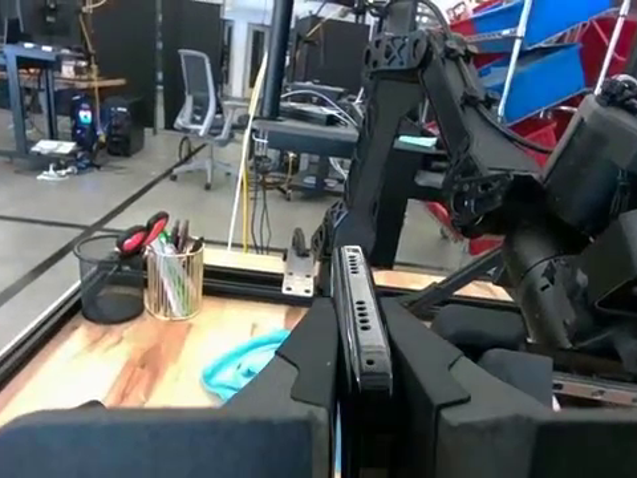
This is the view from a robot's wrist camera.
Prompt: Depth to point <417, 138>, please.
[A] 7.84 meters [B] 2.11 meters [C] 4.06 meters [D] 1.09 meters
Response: D

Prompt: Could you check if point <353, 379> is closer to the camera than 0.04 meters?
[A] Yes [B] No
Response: B

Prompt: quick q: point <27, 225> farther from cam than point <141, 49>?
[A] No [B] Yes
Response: A

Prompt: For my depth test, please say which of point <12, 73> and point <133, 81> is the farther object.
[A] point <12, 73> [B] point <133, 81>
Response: B

